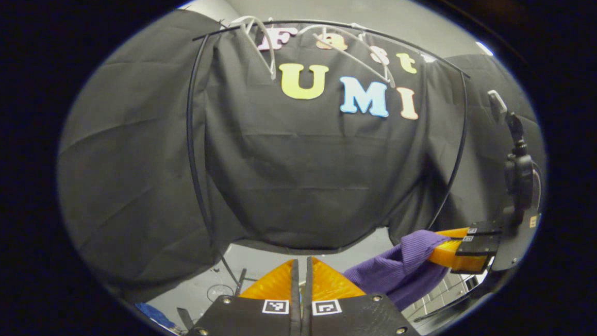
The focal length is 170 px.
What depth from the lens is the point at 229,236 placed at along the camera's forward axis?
1.148m

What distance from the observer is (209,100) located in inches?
33.97

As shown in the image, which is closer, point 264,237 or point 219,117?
point 219,117

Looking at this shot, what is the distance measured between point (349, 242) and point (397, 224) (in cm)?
48.4

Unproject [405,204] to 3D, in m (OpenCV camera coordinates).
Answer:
(0.931, 0.343, 1.172)

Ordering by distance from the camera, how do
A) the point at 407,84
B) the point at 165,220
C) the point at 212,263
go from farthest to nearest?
the point at 212,263, the point at 407,84, the point at 165,220

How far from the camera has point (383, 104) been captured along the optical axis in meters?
0.949

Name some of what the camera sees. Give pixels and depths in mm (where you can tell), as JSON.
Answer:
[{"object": "black rail", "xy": [191, 144], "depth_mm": 430}, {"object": "small bright fixture", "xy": [484, 48]}]

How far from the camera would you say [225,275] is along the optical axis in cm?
92.6

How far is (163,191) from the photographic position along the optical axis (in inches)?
25.73

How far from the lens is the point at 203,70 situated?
77.6cm

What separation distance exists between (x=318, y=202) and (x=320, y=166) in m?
0.292

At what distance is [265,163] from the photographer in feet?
3.221

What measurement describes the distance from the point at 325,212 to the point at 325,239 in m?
0.325

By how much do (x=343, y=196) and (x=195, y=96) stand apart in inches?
48.45

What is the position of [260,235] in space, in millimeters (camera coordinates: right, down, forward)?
(-318, 632, 1227)

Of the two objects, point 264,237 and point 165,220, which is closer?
point 165,220

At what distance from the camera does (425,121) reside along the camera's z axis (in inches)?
36.75
